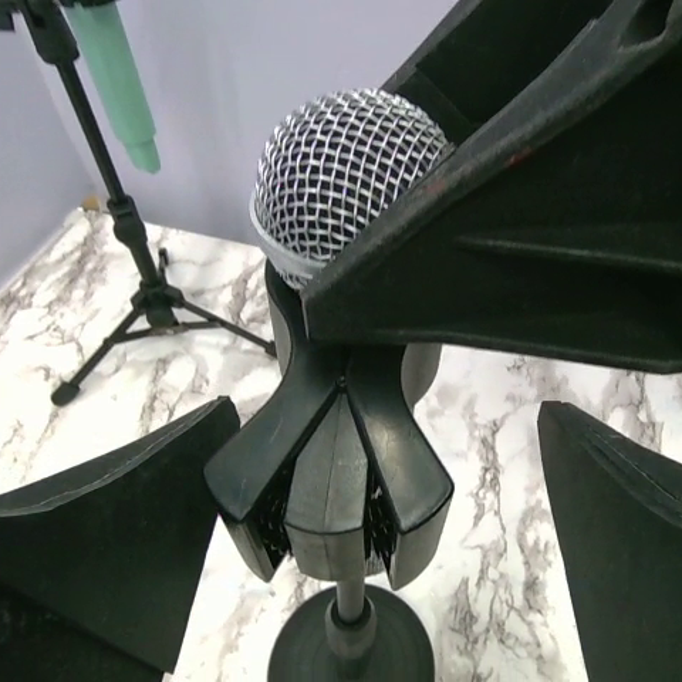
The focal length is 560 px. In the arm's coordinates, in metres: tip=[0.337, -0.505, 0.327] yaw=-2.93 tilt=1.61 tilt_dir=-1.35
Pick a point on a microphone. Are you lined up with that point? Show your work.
Microphone: pixel (351, 149)
Going straight down, the gripper lands at: (390, 417)
Offset right in the image ≈ -0.011 m
Offset up in the image ≈ 0.020 m
Image right, in the arm's axes = (cos(yaw), sin(yaw)) = (cos(-2.93), sin(-2.93)) = (-0.978, -0.210)
Image up, in the arm's axes = (-sin(yaw), cos(yaw)) = (0.210, -0.978)
Move = offset right × image right + offset up × image up = -0.011 × (-0.978, -0.210) + 0.020 × (0.210, -0.978) = (0.015, -0.017) m
Goal = tip + move = (0.337, -0.505) + (0.015, -0.017) = (0.352, -0.522) m
Length of the move = √(0.015² + (-0.017)²) = 0.023 m
Lined up (within 0.02 m)? 0.023 ≥ 0.02, so no
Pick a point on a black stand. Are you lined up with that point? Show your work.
Black stand: pixel (157, 299)
Going straight down, the gripper lands at: (390, 417)
Offset right in the image ≈ -0.204 m
Offset up in the image ≈ 0.265 m
Image right, in the arm's axes = (cos(yaw), sin(yaw)) = (cos(-2.93), sin(-2.93)) = (-0.978, -0.210)
Image up, in the arm's axes = (-sin(yaw), cos(yaw)) = (0.210, -0.978)
Move = offset right × image right + offset up × image up = -0.204 × (-0.978, -0.210) + 0.265 × (0.210, -0.978) = (0.255, -0.216) m
Goal = tip + move = (0.337, -0.505) + (0.255, -0.216) = (0.592, -0.721) m
Length of the move = √(0.255² + (-0.216)²) = 0.334 m
Lined up (within 0.02 m)? 0.334 ≥ 0.02, so no
